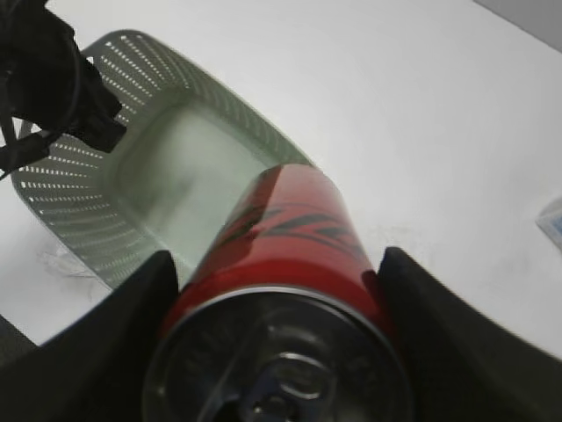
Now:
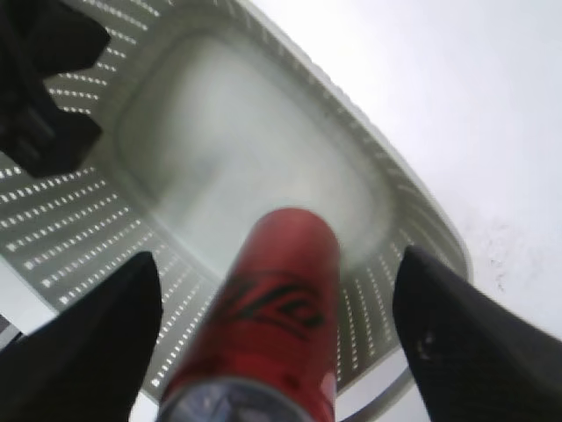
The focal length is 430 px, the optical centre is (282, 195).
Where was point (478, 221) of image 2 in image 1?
[385, 230]
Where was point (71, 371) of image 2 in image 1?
on the gripper
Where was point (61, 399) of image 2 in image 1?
on the gripper
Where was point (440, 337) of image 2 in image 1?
on the gripper
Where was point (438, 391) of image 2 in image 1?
on the gripper
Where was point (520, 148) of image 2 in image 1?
[407, 178]
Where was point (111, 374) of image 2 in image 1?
on the gripper
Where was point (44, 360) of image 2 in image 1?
on the gripper
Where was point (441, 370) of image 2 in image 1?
on the gripper
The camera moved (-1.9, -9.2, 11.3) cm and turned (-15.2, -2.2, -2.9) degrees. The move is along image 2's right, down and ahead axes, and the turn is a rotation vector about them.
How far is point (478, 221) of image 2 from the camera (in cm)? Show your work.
Match in image 1: (385, 230)
Lens distortion: small
Corrected for the turn = (385, 230) rotated by (15.2, 2.2, 2.9) degrees = (405, 121)
Disparity in y = 121 - 221 = -100 px
Pixels from centre = 121 - 195 = -74 px
Depth = (focal length * move down - pixels from centre * move ahead) / disparity = (430 * (-9.2) - (-74) * 11.3) / (-100) = (-3956 - (-836.2)) / (-100) = -3119.8 / (-100) = 31.2 cm
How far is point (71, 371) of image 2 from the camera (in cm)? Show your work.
Match in image 1: it moves with the camera, so can't triangulate
Depth by eye ≈ 7.2 cm
